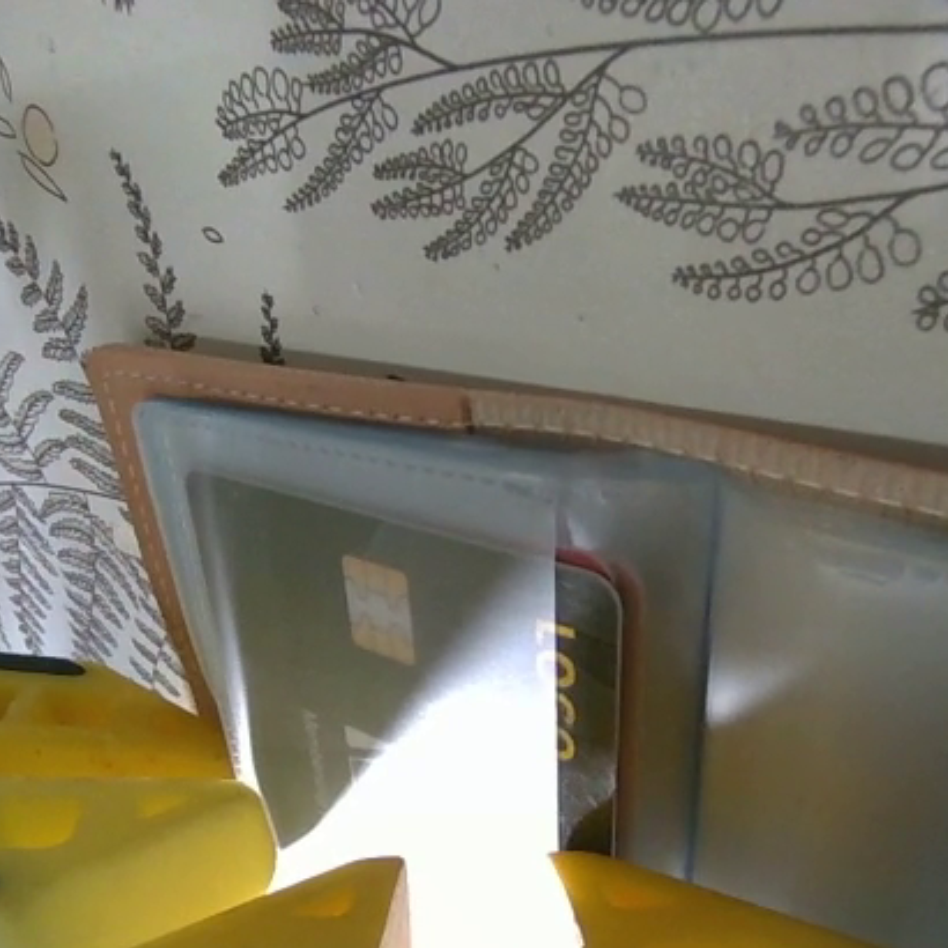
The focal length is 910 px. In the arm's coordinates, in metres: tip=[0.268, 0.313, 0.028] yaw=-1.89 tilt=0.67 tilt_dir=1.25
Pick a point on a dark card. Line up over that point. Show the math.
Dark card: at (590, 671)
Spot straight below the gripper: (548, 829)
Error right in the image ≈ 0.004 m
Error up in the image ≈ 0.022 m
Image right, in the arm's axes = (cos(yaw), sin(yaw)) = (cos(-1.89), sin(-1.89)) = (-0.314, -0.949)
Image up, in the arm's axes = (-sin(yaw), cos(yaw)) = (0.949, -0.314)
Move = error right × image right + error up × image up = 0.004 × (-0.314, -0.949) + 0.022 × (0.949, -0.314) = (0.020, -0.011) m
New position = tip + move = (0.268, 0.313) + (0.020, -0.011) = (0.288, 0.302) m
Length of the move = √(0.020² + (-0.011)²) = 0.023 m
Lined up to begin with (within 0.02 m)? 0.023 ≥ 0.02, so no
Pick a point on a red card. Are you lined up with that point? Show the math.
Red card: at (630, 606)
Spot straight below the gripper: (548, 829)
Error right in the image ≈ 0.008 m
Error up in the image ≈ 0.031 m
Image right, in the arm's axes = (cos(yaw), sin(yaw)) = (cos(-1.89), sin(-1.89)) = (-0.314, -0.949)
Image up, in the arm's axes = (-sin(yaw), cos(yaw)) = (0.949, -0.314)
Move = error right × image right + error up × image up = 0.008 × (-0.314, -0.949) + 0.031 × (0.949, -0.314) = (0.027, -0.017) m
New position = tip + move = (0.268, 0.313) + (0.027, -0.017) = (0.295, 0.296) m
Length of the move = √(0.027² + (-0.017)²) = 0.032 m
Lined up (within 0.02 m)? 0.032 ≥ 0.02, so no
